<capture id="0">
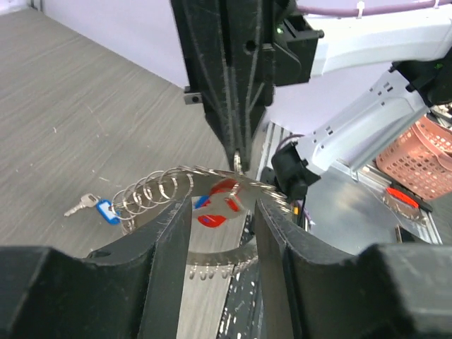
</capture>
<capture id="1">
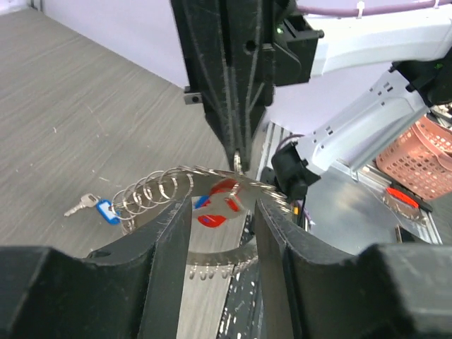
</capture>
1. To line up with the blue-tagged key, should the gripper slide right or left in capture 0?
Left
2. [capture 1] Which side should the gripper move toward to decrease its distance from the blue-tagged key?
Left
